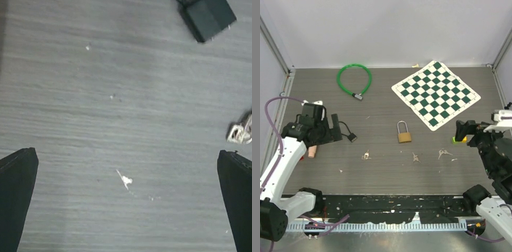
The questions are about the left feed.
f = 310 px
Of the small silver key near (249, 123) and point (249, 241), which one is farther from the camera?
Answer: the small silver key near (249, 123)
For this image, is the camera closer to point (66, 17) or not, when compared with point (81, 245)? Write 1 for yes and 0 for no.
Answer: 1
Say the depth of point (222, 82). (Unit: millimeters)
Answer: 277 mm
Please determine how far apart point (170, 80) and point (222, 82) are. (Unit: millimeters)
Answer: 48 mm
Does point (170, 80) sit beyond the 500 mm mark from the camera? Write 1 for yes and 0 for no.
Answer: 0
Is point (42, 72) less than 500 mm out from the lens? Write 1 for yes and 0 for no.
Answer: 1
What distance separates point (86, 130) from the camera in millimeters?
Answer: 277 mm
